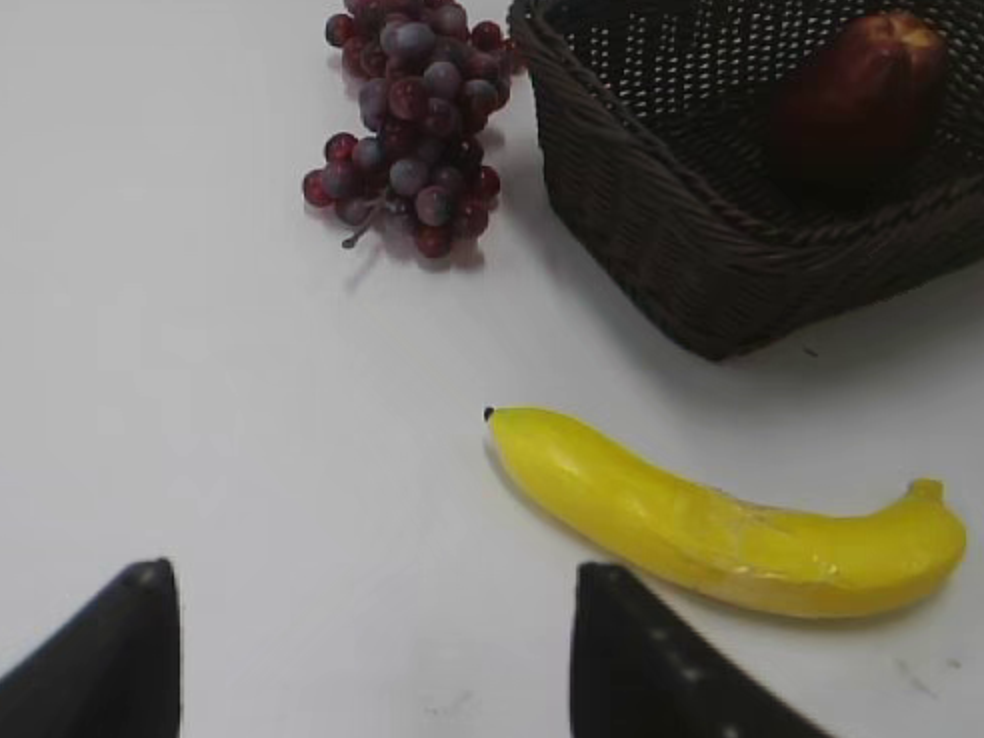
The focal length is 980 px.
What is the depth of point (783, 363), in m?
0.44
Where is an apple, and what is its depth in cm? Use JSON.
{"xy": [859, 91], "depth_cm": 44.9}
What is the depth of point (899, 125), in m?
0.45
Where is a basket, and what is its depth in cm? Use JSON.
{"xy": [655, 245], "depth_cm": 40.3}
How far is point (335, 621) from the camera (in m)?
0.35
